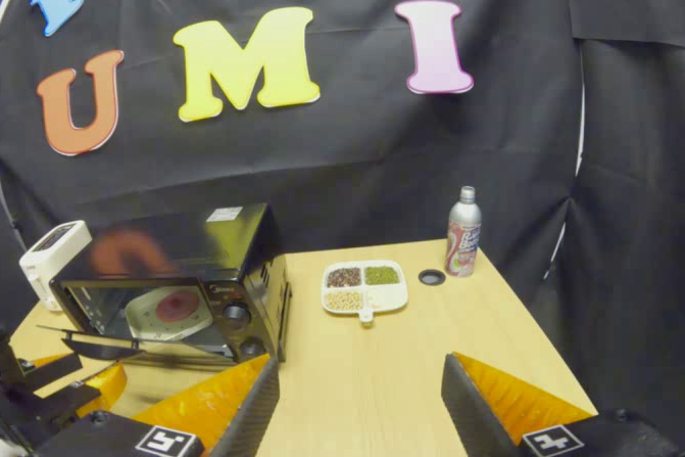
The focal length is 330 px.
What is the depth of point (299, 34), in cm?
61.1
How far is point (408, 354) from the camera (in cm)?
45.0
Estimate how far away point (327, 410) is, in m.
0.364
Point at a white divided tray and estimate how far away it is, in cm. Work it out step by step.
Position in the image: (381, 298)
Edges: (322, 294), (406, 288)
Size in the image = √((406 - 322)² + (294 - 288)²) = 84 px
Physical size ≈ 15.4 cm
Distance from the camera = focal length × physical size / size in the image = 330 × 15.4 / 84 = 60.5 cm
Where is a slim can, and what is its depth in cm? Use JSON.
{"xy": [462, 219], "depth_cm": 57.1}
